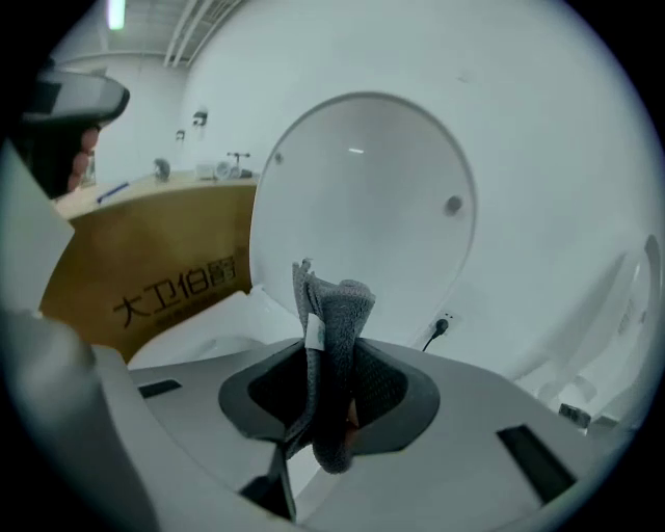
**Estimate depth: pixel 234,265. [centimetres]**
Roughly 41.4 cm from the viewpoint.

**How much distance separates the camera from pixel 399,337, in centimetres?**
The camera is 18.8 cm from pixel 399,337.

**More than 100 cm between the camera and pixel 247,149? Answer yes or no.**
no

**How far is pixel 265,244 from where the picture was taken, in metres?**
Depth: 0.302 m.

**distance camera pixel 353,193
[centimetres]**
Close to 19.2 cm.

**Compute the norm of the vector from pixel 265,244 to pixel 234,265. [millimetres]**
194 mm or so.

